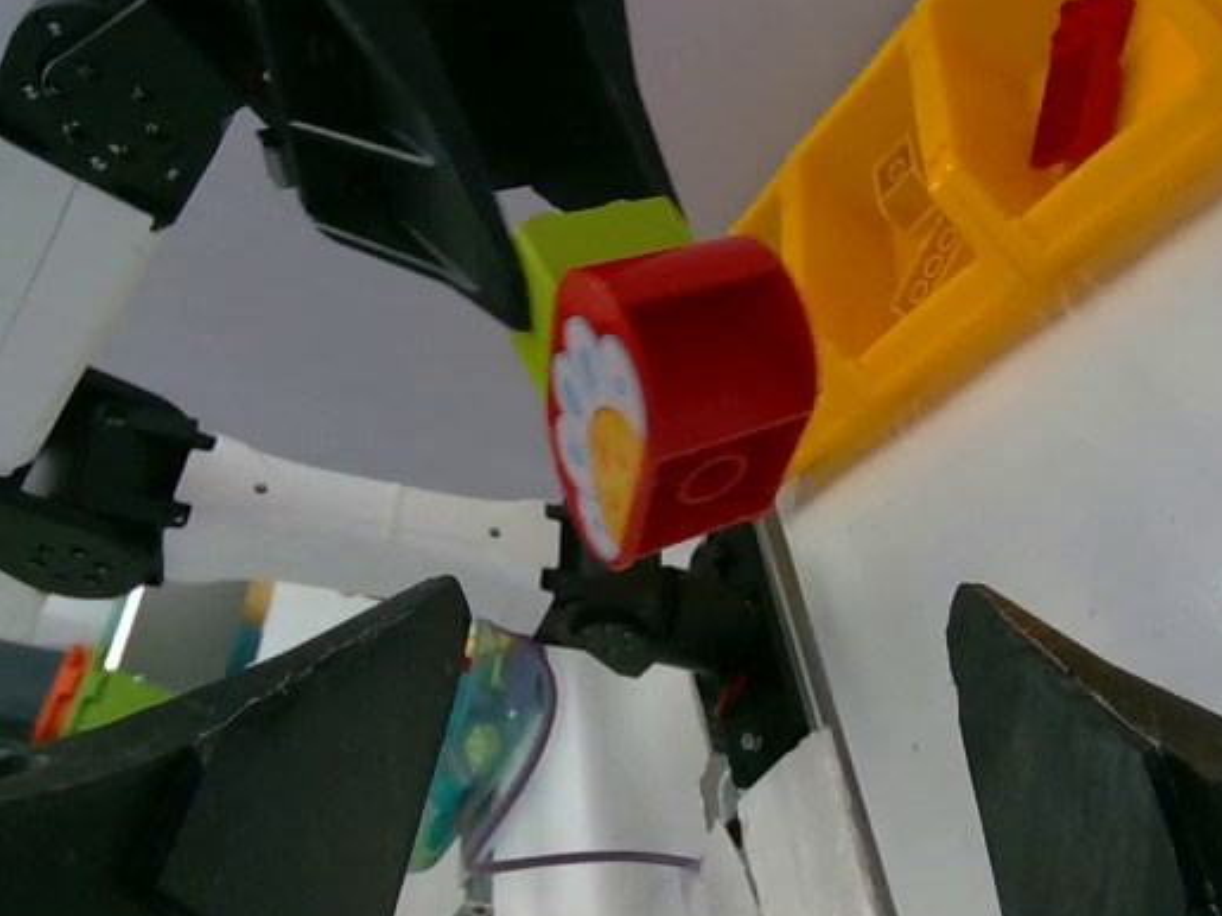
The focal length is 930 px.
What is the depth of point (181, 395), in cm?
73.7
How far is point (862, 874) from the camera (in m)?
0.46
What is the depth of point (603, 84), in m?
0.19
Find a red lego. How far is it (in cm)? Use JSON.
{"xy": [684, 378], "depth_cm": 14.2}
